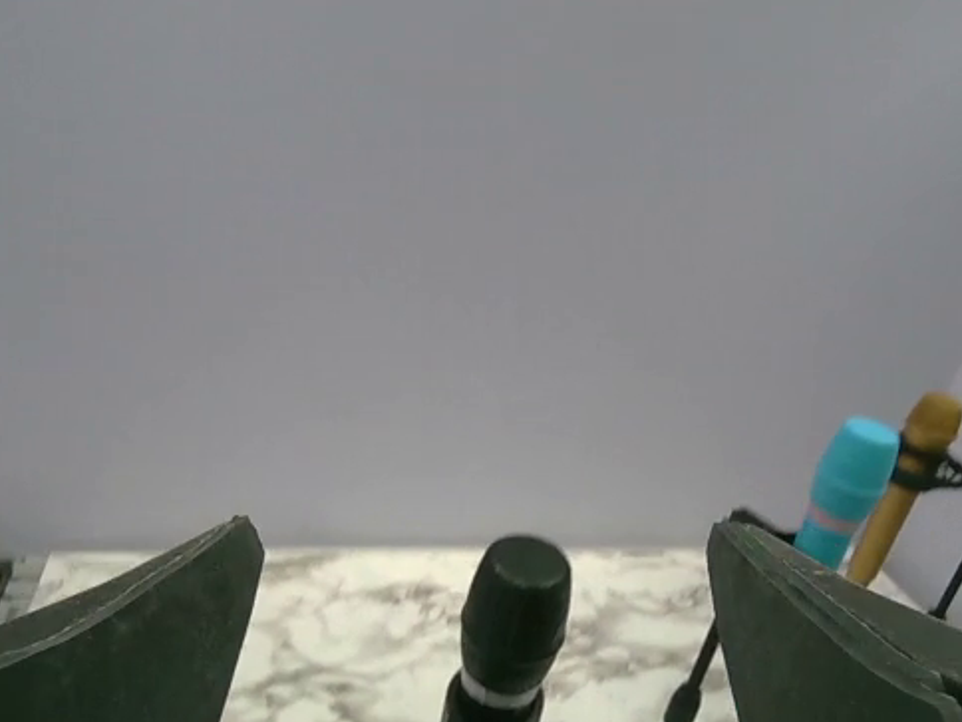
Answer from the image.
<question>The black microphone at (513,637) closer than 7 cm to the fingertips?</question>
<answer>No.</answer>
